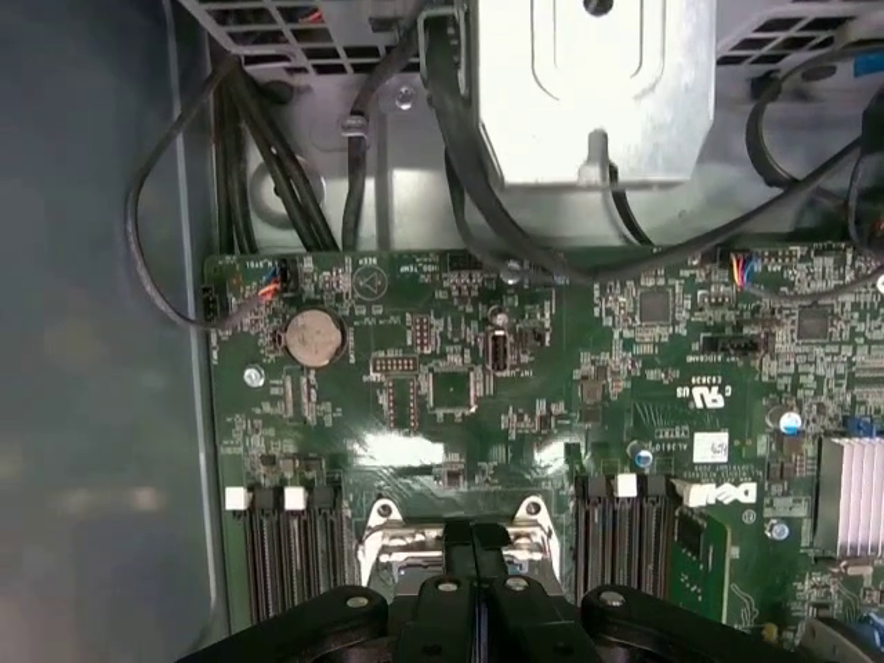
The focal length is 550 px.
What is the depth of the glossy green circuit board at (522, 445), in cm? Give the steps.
True size ≈ 22.5 cm
Endpoints: (218, 439), (818, 452)
Apparent size = √((818 - 218)² + (452 - 439)²) = 600 px
Distance = focal length × true size / apparent size = 550 × 22.5 / 600 = 20.6 cm
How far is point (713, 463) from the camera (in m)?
0.204
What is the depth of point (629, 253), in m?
0.195
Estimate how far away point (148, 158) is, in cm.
16.3
